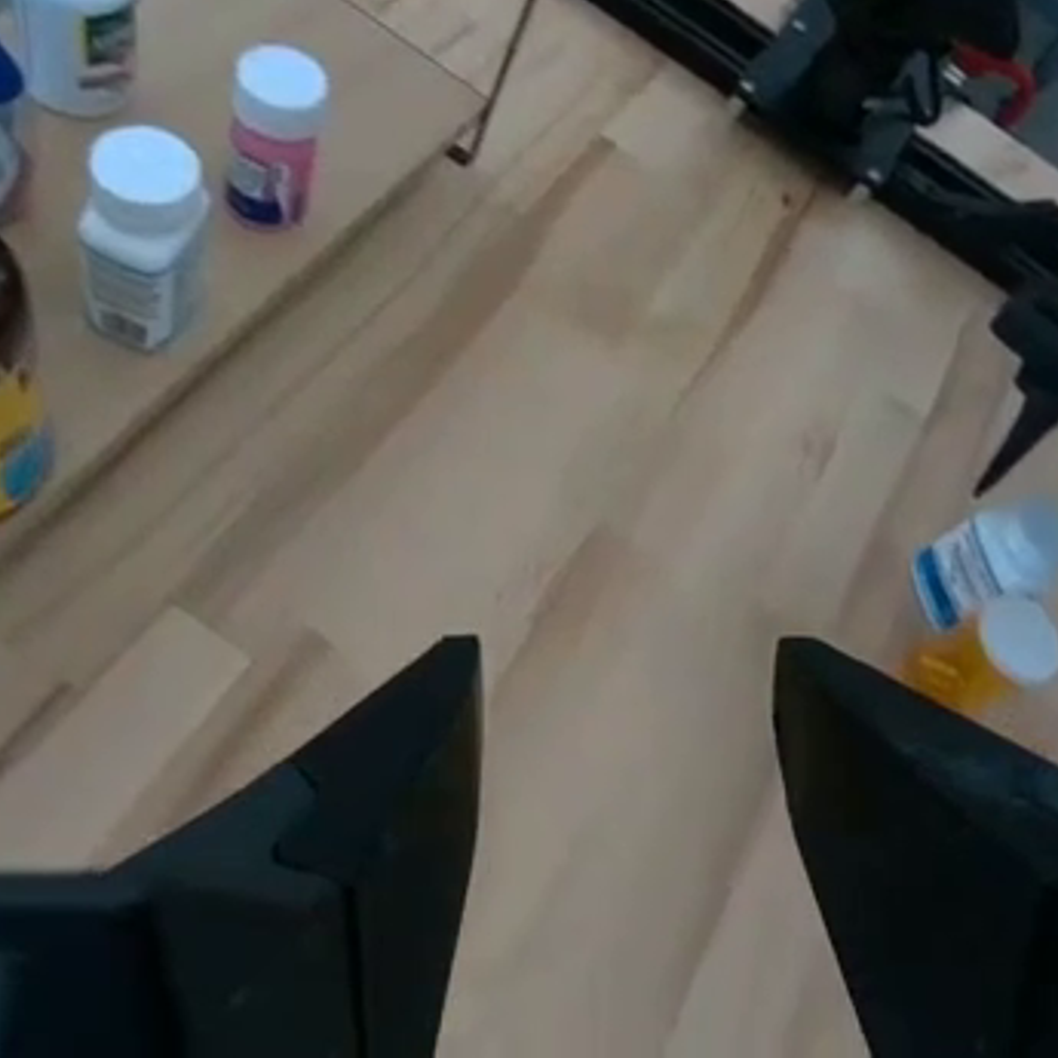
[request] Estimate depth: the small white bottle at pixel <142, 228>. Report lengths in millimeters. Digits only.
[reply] 369
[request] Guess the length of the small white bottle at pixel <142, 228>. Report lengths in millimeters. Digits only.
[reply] 89
